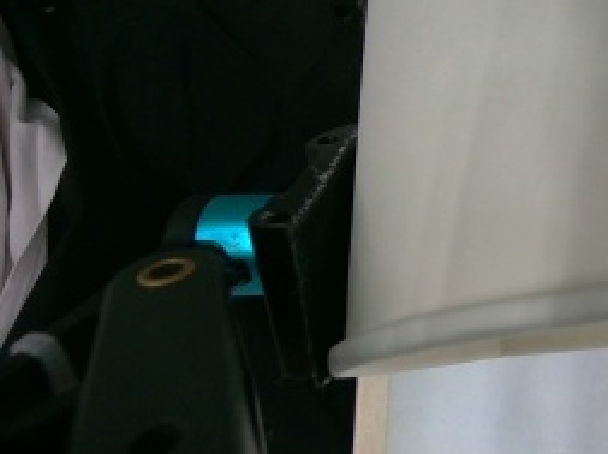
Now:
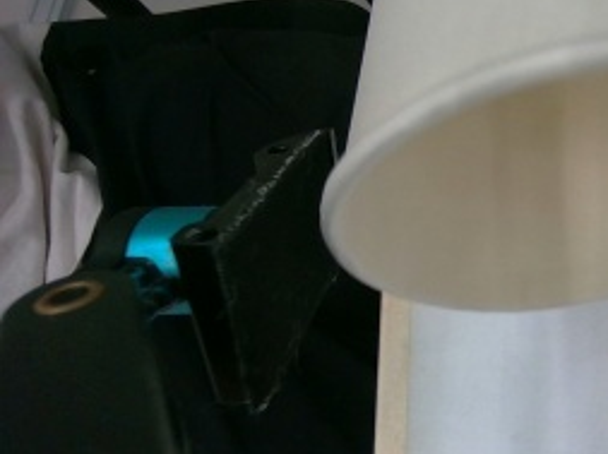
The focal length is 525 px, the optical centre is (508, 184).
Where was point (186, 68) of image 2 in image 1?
[155, 11]
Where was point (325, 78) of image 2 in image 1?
[307, 28]
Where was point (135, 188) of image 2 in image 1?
[103, 140]
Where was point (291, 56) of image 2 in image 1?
[270, 3]
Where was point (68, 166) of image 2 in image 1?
[27, 115]
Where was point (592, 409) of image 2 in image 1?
[579, 399]
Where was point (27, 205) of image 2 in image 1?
out of view
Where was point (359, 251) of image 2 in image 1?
moved
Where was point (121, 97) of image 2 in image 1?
[84, 40]
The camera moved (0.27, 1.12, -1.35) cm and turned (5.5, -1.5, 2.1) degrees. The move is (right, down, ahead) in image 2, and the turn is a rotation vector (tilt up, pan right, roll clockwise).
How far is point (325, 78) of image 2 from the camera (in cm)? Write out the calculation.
Match in image 1: (307, 28)
Lens distortion: small
Without the rotation = (307, 28) rotated by (-5.5, 1.5, -2.1) degrees = (322, 90)
Disparity in y = 90 - 78 = 12 px
Pixels from centre = 90 - 184 = -94 px
Depth = (focal length * move down - pixels from centre * move ahead) / disparity = (525 * 1.12 - (-94) * (-1.35)) / 12 = (588 - 126.9) / 12 = 461.1 / 12 = 38.4 cm
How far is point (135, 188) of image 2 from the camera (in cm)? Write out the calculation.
Match in image 1: (103, 140)
Lens distortion: small
Without the rotation = (103, 140) rotated by (-5.5, 1.5, -2.1) degrees = (125, 205)
Disparity in y = 205 - 188 = 17 px
Pixels from centre = 205 - 184 = 21 px
Depth = (focal length * move down - pixels from centre * move ahead) / disparity = (525 * 1.12 - 21 * (-1.35)) / 17 = (588 - (-28.35)) / 17 = 616.35 / 17 = 36.3 cm
